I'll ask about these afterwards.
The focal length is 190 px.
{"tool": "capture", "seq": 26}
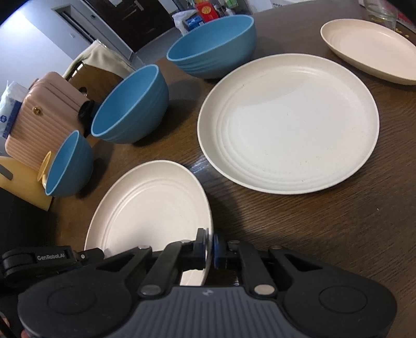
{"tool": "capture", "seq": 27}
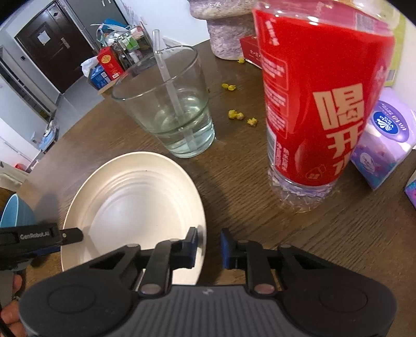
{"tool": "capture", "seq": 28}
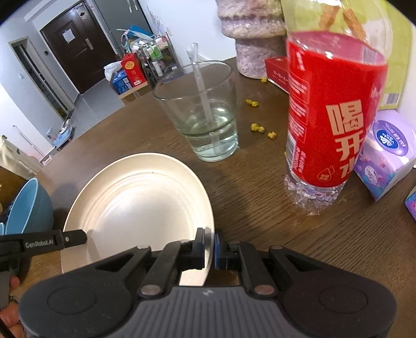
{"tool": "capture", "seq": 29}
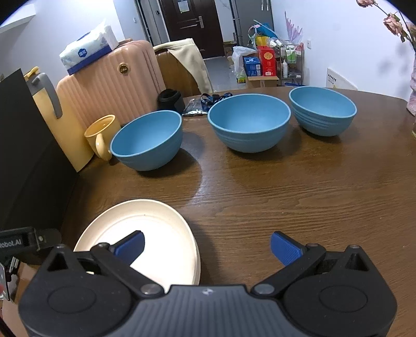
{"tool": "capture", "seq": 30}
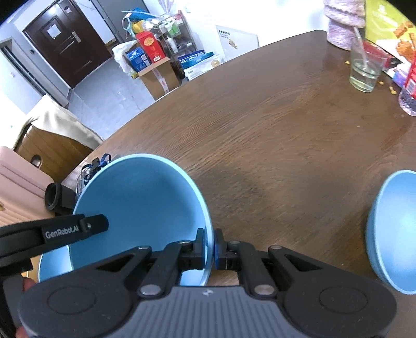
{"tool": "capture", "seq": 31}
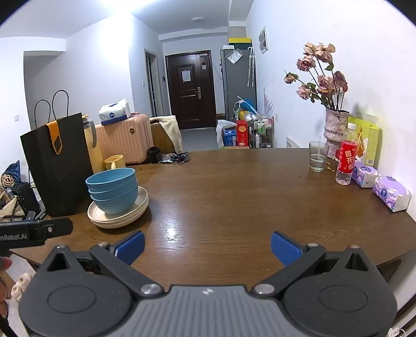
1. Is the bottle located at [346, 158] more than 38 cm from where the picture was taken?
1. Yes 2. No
1
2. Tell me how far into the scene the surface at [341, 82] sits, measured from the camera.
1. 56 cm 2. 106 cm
1
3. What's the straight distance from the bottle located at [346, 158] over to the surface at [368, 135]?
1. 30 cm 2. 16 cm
2
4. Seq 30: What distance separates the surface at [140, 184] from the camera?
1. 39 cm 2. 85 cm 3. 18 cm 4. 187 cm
3
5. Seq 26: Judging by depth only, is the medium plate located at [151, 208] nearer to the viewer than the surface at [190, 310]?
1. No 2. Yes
1
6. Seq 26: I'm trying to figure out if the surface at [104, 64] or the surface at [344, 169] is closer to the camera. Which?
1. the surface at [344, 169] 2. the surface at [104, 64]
1
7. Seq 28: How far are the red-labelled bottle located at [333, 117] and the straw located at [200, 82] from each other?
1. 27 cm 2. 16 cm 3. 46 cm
2
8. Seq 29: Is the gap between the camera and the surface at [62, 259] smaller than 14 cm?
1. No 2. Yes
2
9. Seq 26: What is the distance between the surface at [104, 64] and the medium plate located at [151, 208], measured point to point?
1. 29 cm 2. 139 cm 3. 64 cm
3
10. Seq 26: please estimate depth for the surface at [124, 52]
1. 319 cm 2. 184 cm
1
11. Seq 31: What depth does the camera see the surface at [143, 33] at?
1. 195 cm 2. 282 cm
2
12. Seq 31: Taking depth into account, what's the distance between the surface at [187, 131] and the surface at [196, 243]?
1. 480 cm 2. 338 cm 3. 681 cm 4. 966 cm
1
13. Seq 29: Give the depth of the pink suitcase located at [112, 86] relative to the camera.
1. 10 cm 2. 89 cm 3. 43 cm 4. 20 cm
3
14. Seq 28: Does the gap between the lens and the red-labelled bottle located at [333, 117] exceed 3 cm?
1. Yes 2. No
1
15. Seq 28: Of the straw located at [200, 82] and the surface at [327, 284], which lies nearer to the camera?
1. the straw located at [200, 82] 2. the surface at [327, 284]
2
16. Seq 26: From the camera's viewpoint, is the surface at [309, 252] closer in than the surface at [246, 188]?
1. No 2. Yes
2
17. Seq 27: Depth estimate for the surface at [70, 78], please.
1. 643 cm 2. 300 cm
2
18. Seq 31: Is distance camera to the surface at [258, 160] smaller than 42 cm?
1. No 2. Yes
1
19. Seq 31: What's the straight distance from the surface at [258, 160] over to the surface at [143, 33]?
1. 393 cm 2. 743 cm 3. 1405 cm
1
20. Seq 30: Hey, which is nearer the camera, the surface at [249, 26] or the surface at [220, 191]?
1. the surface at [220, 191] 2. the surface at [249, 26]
1
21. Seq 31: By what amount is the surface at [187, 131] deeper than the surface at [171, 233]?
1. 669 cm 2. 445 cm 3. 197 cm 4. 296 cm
2
